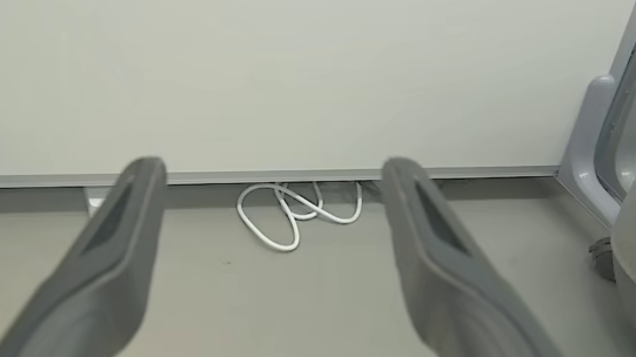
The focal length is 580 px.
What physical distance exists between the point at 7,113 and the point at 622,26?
86.6 centimetres

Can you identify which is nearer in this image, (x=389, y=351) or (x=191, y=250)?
(x=389, y=351)

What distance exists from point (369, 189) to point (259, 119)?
26.1 centimetres

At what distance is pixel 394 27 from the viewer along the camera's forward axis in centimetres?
76.1

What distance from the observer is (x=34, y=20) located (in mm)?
674

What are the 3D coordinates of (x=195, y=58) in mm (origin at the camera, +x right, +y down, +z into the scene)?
(-161, -159, 737)

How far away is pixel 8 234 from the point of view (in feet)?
2.658

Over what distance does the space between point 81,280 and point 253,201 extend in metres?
0.854

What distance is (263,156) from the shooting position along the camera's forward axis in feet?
2.778

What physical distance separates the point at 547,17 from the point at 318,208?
1.434 ft

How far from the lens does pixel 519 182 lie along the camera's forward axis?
1.034m

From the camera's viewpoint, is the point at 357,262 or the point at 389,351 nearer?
the point at 389,351

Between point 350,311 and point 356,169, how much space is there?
0.751ft

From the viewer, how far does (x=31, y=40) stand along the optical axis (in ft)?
2.256

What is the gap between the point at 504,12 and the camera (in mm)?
774

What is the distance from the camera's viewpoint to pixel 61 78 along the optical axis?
0.723 m

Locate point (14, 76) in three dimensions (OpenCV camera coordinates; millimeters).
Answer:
(-392, -131, 711)

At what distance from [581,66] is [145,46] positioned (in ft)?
2.052

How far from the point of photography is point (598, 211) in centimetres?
88.5

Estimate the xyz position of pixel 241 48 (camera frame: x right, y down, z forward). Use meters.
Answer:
(-0.101, -0.172, 0.742)
